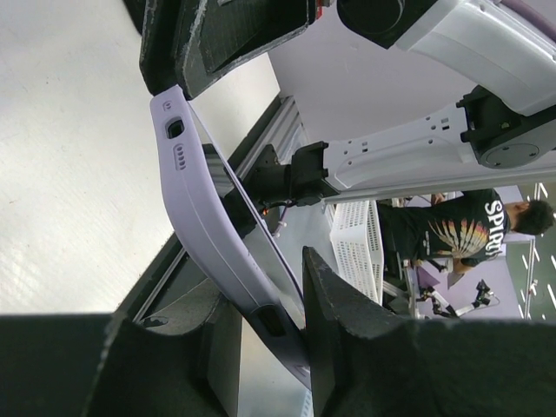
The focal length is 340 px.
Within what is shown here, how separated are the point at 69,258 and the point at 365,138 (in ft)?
1.243

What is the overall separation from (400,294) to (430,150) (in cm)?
294.4

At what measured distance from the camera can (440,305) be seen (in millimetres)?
3124

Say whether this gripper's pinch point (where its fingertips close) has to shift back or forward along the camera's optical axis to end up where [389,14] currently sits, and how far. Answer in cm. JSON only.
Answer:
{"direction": "forward", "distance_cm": 7.7}

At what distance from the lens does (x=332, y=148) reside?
50.2 centimetres

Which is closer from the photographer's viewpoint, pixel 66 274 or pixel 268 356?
pixel 66 274

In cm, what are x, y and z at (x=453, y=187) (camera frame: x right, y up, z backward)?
(41.1, 6.4, -80.7)

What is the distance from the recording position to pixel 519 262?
345.1cm

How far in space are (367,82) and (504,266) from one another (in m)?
3.588

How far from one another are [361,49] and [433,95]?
0.186 metres

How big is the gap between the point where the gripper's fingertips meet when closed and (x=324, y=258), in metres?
0.760

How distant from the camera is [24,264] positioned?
0.848 feet

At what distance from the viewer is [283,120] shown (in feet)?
2.424

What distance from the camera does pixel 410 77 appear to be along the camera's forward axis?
712 millimetres

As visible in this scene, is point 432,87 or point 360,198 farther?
point 360,198

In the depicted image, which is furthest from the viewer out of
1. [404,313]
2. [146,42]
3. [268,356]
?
[404,313]

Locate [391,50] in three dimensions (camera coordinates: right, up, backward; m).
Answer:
(0.224, 0.328, -0.680)

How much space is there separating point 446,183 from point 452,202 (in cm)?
117.5

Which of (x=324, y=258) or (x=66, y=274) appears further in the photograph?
(x=324, y=258)

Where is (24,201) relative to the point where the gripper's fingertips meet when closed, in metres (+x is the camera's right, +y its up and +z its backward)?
(-0.197, 0.027, -0.113)

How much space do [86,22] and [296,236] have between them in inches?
20.67

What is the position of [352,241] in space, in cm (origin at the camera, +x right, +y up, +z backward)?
(18.5, -7.0, -87.7)

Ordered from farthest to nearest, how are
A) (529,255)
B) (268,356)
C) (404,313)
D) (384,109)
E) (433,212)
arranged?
1. (529,255)
2. (404,313)
3. (433,212)
4. (384,109)
5. (268,356)

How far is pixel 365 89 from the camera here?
752 millimetres

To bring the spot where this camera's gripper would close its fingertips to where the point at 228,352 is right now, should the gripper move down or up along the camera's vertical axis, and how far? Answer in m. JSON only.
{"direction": "down", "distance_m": 0.017}

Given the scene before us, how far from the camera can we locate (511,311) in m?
3.314

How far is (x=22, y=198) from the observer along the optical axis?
0.261 meters
